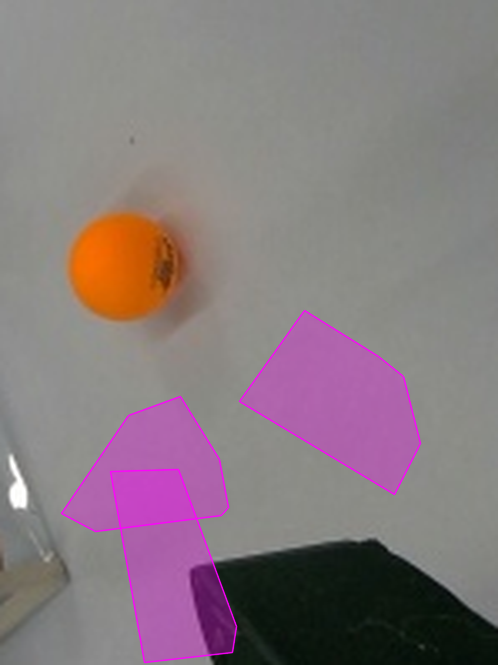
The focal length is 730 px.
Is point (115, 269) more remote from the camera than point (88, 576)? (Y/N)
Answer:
N
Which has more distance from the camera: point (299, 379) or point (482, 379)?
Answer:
Point (299, 379)
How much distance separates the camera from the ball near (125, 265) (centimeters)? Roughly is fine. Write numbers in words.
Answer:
Twenty-five centimetres
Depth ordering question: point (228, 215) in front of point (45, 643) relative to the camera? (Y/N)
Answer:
Y
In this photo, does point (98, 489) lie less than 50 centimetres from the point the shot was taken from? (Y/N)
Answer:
Y
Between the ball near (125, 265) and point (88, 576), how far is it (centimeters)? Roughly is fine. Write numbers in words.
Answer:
Fifteen centimetres
